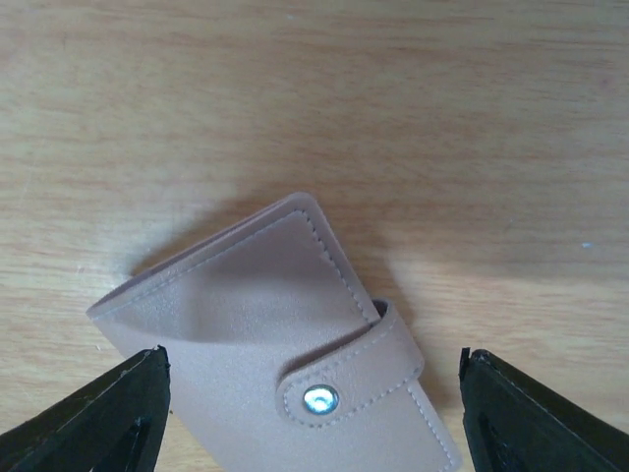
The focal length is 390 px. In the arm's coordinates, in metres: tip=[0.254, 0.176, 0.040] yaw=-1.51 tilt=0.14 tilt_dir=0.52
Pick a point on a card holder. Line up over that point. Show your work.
Card holder: at (264, 325)
Where the gripper would land: (317, 342)
Offset right in the picture ≈ -0.015 m
Offset up in the picture ≈ 0.005 m
Picture right, in the arm's axes = (cos(yaw), sin(yaw)) = (cos(-1.51), sin(-1.51)) = (0.061, -0.998)
Picture up, in the arm's axes = (-sin(yaw), cos(yaw)) = (0.998, 0.061)
Move = offset right × picture right + offset up × picture up = -0.015 × (0.061, -0.998) + 0.005 × (0.998, 0.061) = (0.004, 0.015) m
New position = tip + move = (0.254, 0.176) + (0.004, 0.015) = (0.258, 0.191) m
Distance to move = √(0.004² + 0.015²) = 0.016 m
Lined up already (within 0.02 m)? 0.016 < 0.02, so yes
